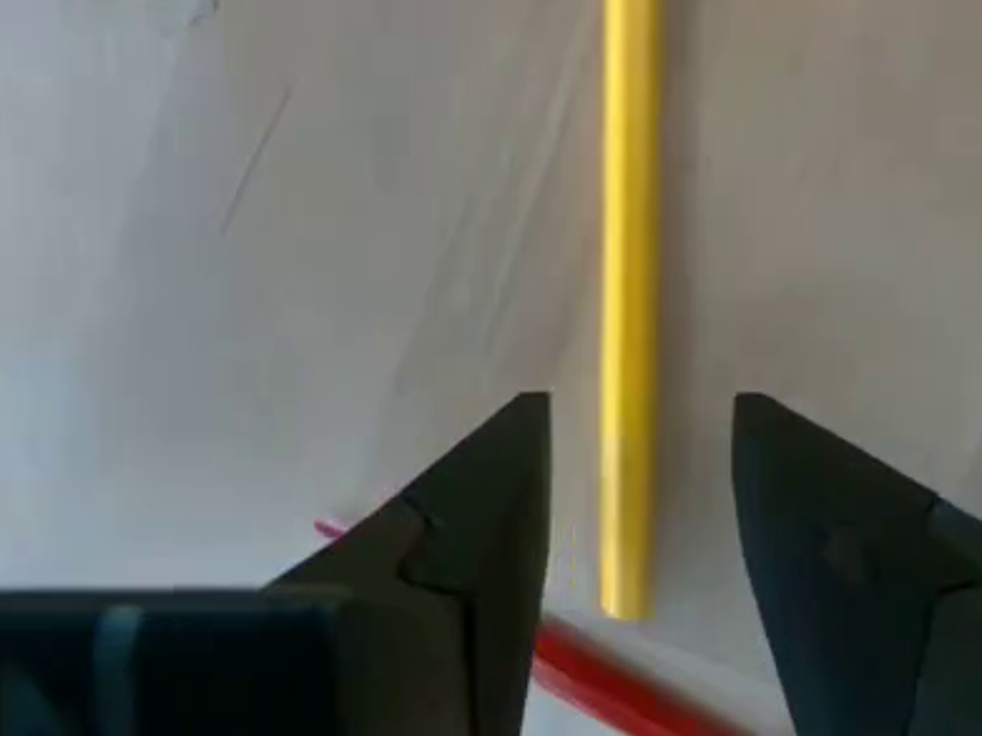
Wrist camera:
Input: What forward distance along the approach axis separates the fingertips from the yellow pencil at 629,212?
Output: 2.1 centimeters or so.
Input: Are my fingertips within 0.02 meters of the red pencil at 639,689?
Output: No.
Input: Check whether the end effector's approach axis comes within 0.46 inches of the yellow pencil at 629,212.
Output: No.
